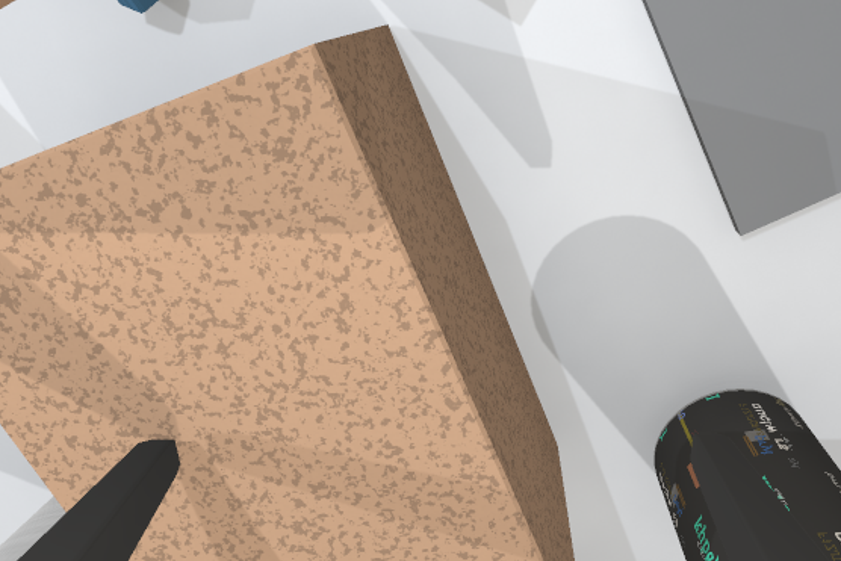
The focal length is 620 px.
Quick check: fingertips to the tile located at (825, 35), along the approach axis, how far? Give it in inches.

3.0 in forward.

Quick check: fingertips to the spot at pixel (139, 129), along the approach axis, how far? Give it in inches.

0.2 in forward.

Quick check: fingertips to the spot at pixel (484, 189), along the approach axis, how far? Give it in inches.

3.2 in forward.

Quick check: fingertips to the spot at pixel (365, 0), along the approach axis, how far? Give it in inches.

3.3 in forward.

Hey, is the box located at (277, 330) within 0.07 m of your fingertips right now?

yes

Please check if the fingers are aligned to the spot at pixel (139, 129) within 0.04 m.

no

